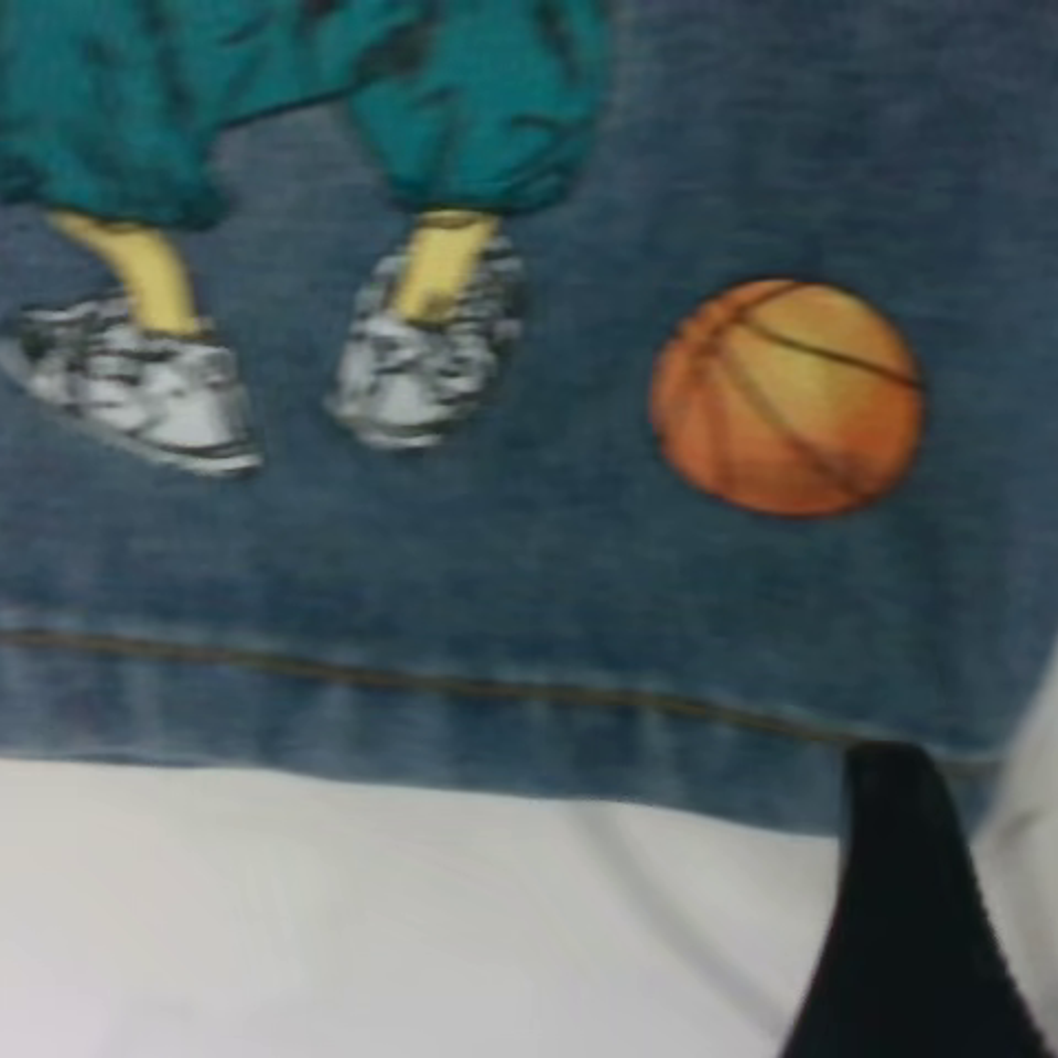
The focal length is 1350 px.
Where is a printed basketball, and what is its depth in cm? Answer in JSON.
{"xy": [785, 395], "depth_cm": 15.3}
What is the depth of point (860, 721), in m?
0.17
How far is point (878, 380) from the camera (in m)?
0.15
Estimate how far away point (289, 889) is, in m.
0.18
